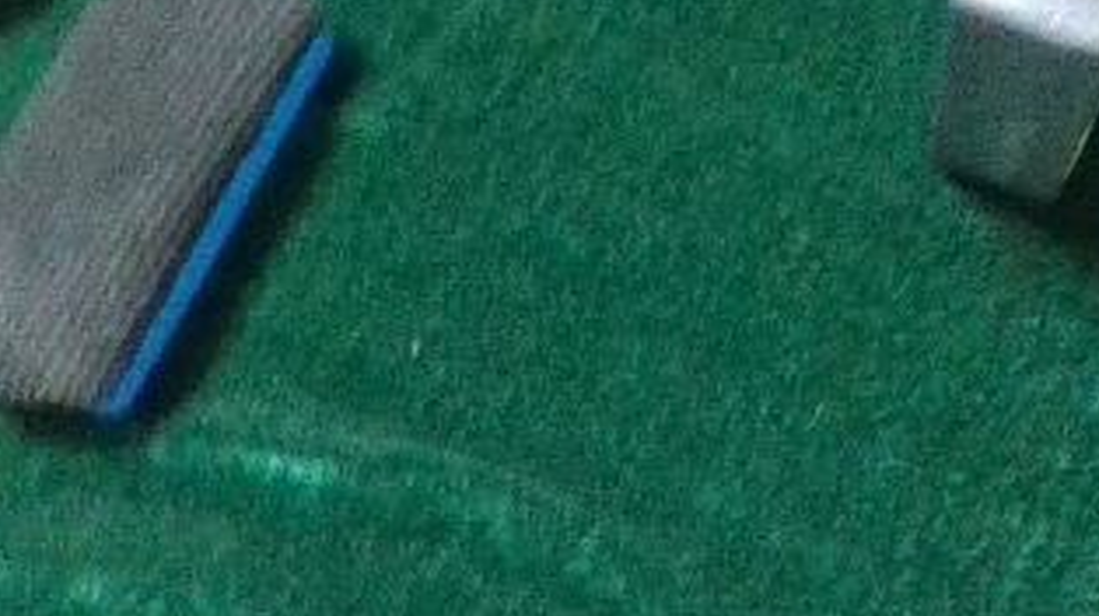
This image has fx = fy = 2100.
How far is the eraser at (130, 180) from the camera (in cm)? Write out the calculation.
Actual size ~ 5.9 cm
Edge pixels: (22, 114), (236, 246)
Size in pixels = sqrt((236 - 22)**2 + (246 - 114)**2) = 251 px
Distance = focal length * actual size / size in pixels = 2100 * 5.9 / 251 = 49.4 cm
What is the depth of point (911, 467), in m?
0.488
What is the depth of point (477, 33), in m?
0.529
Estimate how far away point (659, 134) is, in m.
0.517
